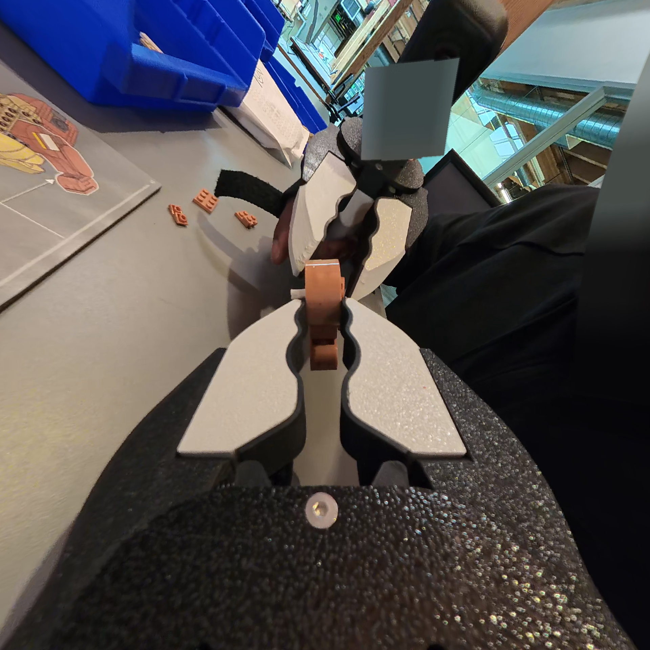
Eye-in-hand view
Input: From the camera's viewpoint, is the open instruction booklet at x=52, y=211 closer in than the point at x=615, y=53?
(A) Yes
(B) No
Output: (A) Yes
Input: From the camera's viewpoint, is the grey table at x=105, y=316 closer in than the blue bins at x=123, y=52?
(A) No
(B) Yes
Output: (B) Yes
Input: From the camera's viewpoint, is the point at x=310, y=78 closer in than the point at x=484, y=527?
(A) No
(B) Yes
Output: (A) No
